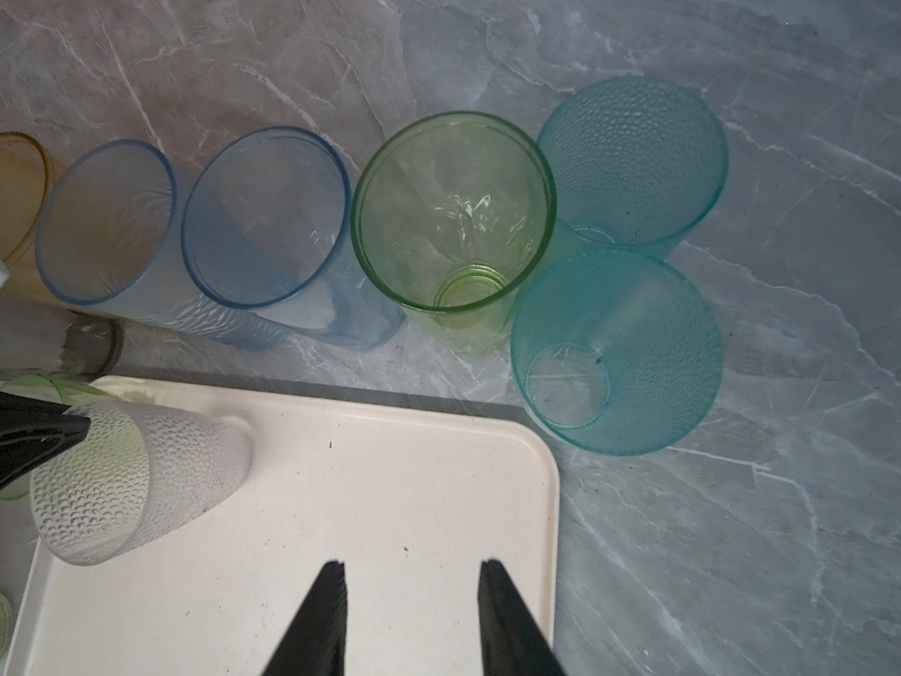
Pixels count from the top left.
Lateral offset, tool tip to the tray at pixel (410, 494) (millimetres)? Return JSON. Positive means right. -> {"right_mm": -3}
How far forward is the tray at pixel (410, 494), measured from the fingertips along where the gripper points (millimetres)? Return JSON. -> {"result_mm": 146}
